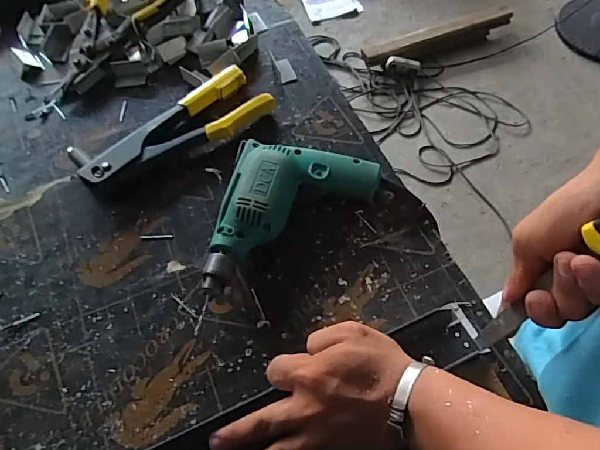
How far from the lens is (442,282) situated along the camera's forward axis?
0.47 metres

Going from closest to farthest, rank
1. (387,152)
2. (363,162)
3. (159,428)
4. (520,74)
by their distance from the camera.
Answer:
(159,428) → (363,162) → (387,152) → (520,74)

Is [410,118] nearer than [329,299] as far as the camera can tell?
No

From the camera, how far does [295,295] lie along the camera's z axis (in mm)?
467

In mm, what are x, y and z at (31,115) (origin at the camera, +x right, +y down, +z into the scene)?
(-364, -149, 606)

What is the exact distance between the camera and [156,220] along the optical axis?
515 millimetres

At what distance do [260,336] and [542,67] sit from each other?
177.5 centimetres

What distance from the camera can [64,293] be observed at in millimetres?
477

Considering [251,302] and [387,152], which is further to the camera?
[387,152]

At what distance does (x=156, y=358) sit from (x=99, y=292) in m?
0.10

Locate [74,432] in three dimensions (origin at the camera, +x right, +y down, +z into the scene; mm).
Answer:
(-208, 192, 412)

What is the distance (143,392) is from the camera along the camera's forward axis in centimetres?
42.7

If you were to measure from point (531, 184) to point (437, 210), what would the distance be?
34.1cm

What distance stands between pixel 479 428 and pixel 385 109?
4.812 ft

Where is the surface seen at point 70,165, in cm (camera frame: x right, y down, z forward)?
(-28.9, -7.5, 56.1)

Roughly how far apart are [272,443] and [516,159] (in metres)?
1.46

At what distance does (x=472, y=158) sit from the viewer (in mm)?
1520

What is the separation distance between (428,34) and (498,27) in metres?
0.31

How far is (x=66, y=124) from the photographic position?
59.5cm

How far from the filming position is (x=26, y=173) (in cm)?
55.8

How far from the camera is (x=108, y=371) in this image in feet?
1.43

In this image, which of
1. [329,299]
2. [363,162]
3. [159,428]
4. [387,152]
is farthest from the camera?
[387,152]
